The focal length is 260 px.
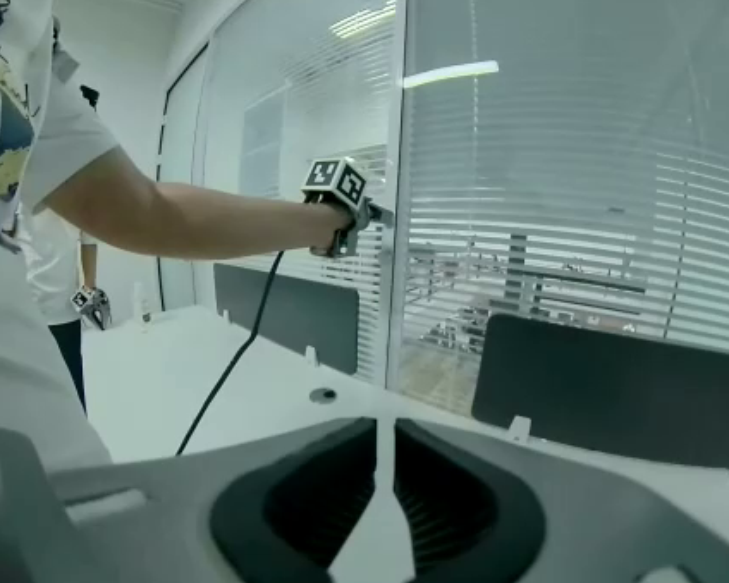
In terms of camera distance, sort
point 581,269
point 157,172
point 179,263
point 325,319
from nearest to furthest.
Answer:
point 581,269 → point 325,319 → point 179,263 → point 157,172

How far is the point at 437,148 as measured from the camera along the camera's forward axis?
503 millimetres

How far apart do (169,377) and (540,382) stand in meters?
0.898

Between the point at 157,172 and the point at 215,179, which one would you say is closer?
the point at 215,179

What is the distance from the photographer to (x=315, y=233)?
0.398 meters

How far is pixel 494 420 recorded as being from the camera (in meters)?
0.460

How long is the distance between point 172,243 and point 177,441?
15.90 inches

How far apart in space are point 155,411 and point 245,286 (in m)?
0.537

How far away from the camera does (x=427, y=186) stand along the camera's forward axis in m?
0.529

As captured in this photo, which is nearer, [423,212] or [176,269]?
[423,212]

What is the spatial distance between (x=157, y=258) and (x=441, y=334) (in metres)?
2.318

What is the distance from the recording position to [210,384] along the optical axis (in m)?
0.619

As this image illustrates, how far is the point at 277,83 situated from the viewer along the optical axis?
75.6 centimetres

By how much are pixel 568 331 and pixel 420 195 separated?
1.307ft

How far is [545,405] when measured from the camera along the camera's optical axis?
1.301ft

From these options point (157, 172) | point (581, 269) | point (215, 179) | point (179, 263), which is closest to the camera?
point (581, 269)

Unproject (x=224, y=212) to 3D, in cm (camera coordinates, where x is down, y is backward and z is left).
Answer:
(-9.7, -29.5, 17.4)

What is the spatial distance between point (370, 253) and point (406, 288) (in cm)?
12.3

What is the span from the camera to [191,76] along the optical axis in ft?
4.115

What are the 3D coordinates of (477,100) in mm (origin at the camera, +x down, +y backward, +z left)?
(-396, -435, -227)

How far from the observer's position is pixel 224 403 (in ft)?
1.808

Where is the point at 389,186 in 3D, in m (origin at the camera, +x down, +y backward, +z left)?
(-0.238, -0.561, -0.055)

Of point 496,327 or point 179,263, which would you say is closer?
point 496,327
